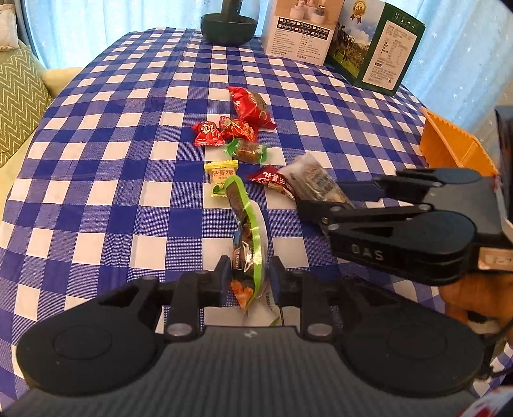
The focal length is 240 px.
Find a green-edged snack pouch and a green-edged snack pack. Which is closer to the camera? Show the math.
Green-edged snack pouch: at (252, 152), depth ≈ 23.1 cm
Green-edged snack pack: at (250, 238), depth ≈ 15.2 cm
Comparison: 15.2 < 23.1
Answer: green-edged snack pack
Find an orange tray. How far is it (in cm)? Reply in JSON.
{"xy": [446, 145], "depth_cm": 24.8}
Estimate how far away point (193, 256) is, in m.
0.174
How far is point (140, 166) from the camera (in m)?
0.213
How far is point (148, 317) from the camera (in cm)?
7.3
